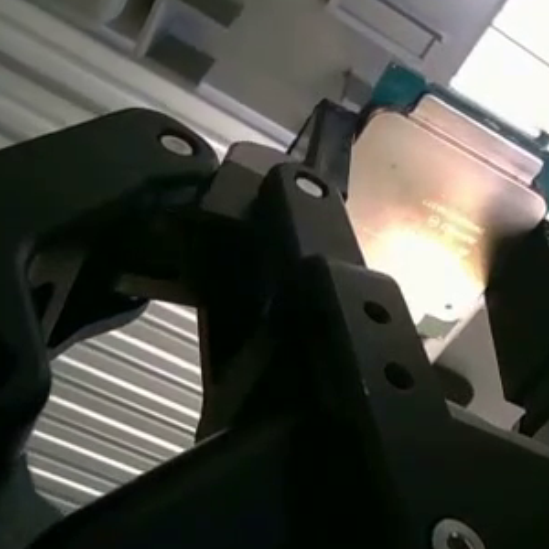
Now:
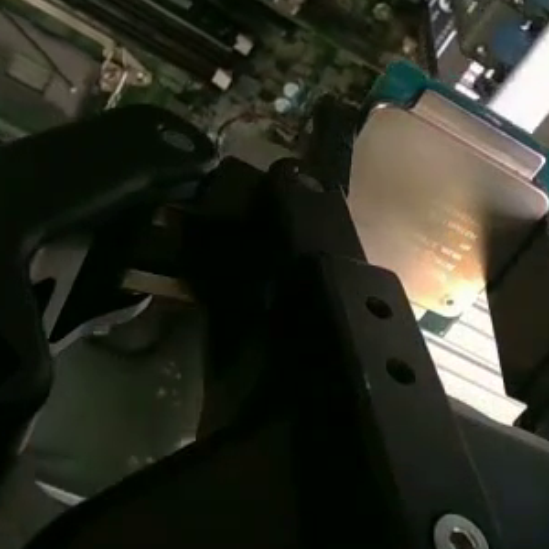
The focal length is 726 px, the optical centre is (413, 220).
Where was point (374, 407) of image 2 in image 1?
on the gripper
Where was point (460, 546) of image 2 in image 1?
on the gripper
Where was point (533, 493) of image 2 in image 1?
on the gripper
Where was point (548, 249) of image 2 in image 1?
on the gripper
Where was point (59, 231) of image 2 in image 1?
on the gripper
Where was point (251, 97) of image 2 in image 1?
out of view
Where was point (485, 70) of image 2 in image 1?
out of view
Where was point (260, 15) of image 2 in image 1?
out of view
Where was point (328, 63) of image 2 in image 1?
out of view
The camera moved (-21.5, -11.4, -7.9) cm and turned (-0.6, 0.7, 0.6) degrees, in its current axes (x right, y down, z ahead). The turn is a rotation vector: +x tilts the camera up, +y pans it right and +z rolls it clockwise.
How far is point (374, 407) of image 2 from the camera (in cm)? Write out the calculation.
In image 1: it moves with the camera, so can't triangulate
Depth ≈ 7.1 cm
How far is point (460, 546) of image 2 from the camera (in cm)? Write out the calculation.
In image 1: it moves with the camera, so can't triangulate
Depth ≈ 6.3 cm
